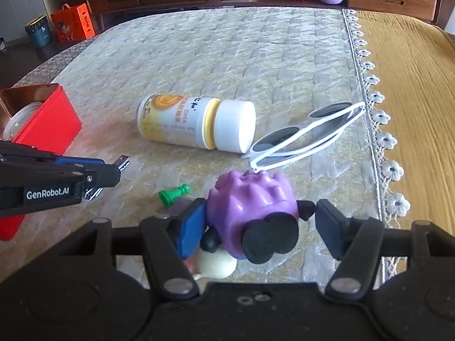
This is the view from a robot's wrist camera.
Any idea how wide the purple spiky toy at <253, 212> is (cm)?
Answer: Maybe 4.3 cm.
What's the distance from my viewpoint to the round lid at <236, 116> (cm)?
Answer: I'd estimate 22.2 cm.
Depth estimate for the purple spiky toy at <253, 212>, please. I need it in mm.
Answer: Somewhere near 126 mm.
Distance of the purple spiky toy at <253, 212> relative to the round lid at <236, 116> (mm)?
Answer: Approximately 110 mm.
